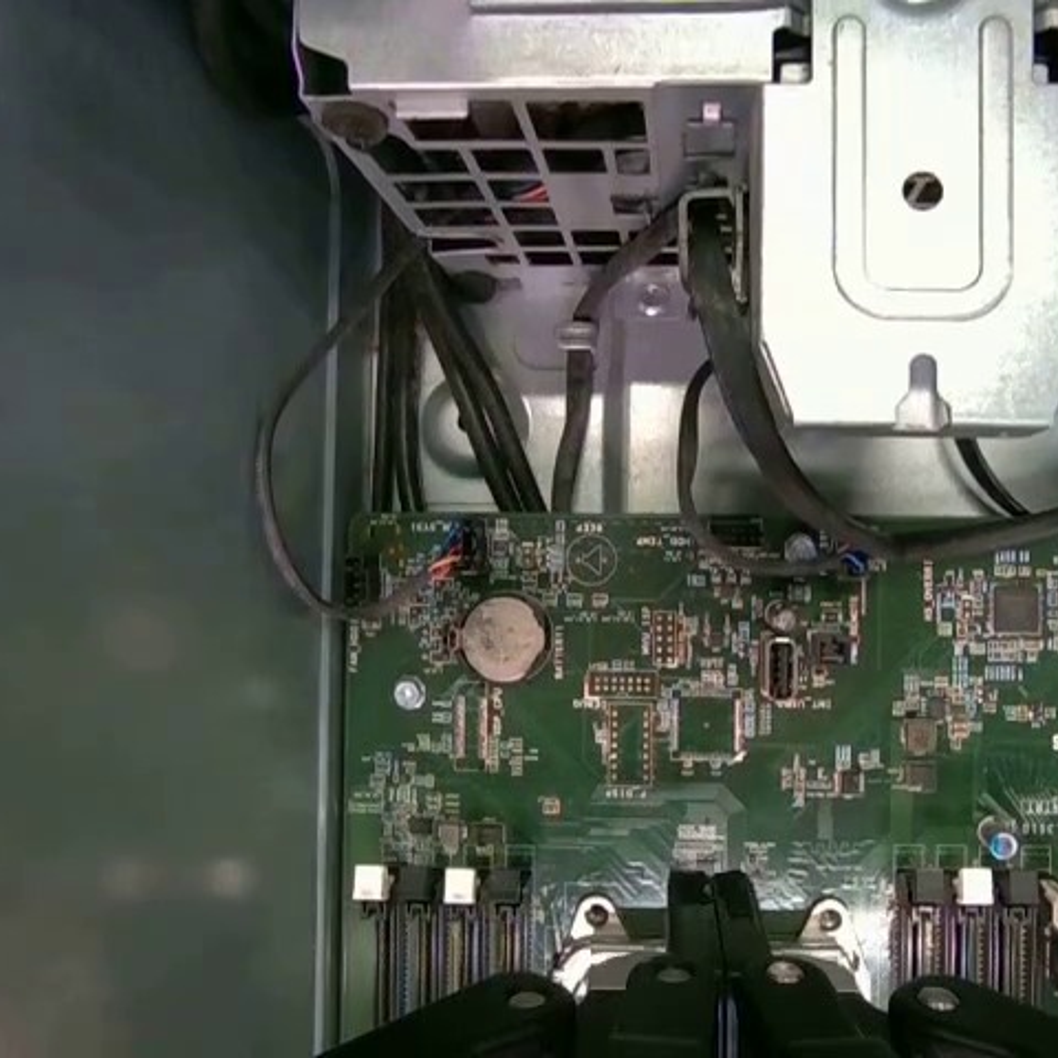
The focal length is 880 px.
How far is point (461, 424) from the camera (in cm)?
22.8
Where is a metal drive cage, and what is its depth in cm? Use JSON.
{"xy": [926, 221], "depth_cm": 12.9}
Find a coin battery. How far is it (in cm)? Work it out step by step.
Position in the image: (503, 640)
Edge pixels: (474, 669), (539, 604)
Span in the image = √((539 - 474)² + (669 - 604)²) = 92 px
Real span ≈ 2.2 cm
Depth = focal length · real span / span in the image = 880 · 2.2 / 92 = 21.0 cm
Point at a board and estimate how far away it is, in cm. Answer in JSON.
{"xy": [838, 730], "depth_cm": 20.9}
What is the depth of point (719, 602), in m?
0.211
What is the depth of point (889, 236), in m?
0.129
